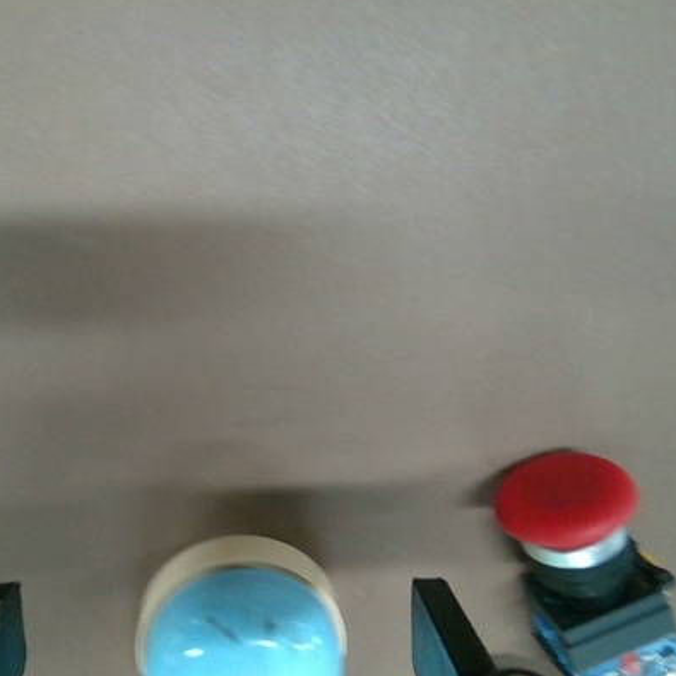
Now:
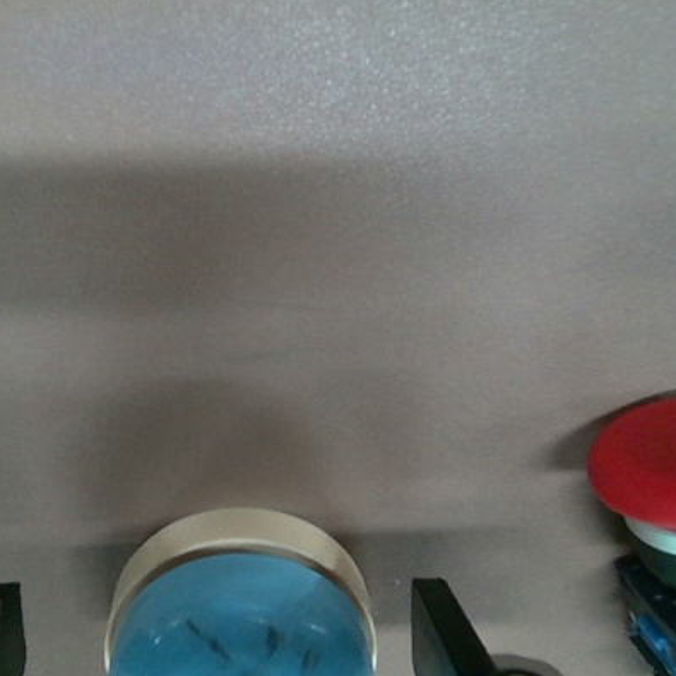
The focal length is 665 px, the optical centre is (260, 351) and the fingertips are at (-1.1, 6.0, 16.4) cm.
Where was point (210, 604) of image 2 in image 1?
[224, 606]
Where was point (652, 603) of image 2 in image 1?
[543, 604]
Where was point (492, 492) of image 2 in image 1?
[428, 524]
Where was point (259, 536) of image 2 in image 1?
[258, 556]
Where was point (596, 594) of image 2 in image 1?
[507, 601]
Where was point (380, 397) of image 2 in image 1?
[346, 454]
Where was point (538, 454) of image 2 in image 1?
[461, 495]
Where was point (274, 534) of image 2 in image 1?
[270, 555]
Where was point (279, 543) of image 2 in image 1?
[274, 562]
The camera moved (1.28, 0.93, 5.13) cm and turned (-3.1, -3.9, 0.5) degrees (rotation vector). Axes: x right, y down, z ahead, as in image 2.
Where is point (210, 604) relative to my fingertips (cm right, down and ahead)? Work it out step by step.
Match in image 1: (224, 606)
Lens distortion: small
Corrected for the turn = (224, 606) rotated by (3.1, 3.9, -0.5) degrees = (272, 565)
Disparity in x = 272 - 210 = 62 px
Pixels from centre = 272 - 260 = 12 px
Depth = (focal length · move right - pixels from centre · move ahead) / disparity = (665 · 1.28 - 12 · 5.13) / 62 = (851.2 - 61.56) / 62 = 789.64 / 62 = 12.7 cm
Right of the camera = (x - centre x) · depth / focal length = (210 - 260) · 12.7 / 665 = -1.0 cm
Down from the camera = (y - centre y) · depth / focal length = (604 - 351) · 12.7 / 665 = 4.8 cm
Offset = (right, down, depth) - fingertips = (-1.0, 4.8, 12.7) - (-1.1, 6.0, 16.4) = (0.1, -1.2, -3.7) cm
Is that point where the fingertips would close? maybe
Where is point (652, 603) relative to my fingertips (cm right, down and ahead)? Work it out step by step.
Match in image 1: (543, 604)
Lens distortion: small
Corrected for the turn = (543, 604) rotated by (3.1, 3.9, -0.5) degrees = (594, 568)
Disparity in x = 594 - 652 = -58 px
Pixels from centre = 594 - 260 = 334 px
Depth = (focal length · move right - pixels from centre · move ahead) / disparity = (665 · 1.28 - 334 · 5.13) / (-58) = (851.2 - 1713.42) / (-58) = -862.22 / (-58) = 14.9 cm
Right of the camera = (x - centre x) · depth / focal length = (652 - 260) · 14.9 / 665 = 8.8 cm
Down from the camera = (y - centre y) · depth / focal length = (603 - 351) · 14.9 / 665 = 5.6 cm
Offset = (right, down, depth) - fingertips = (8.8, 5.6, 14.9) - (-1.1, 6.0, 16.4) = (9.9, -0.4, -1.5) cm
Is that point where the fingertips would close? no
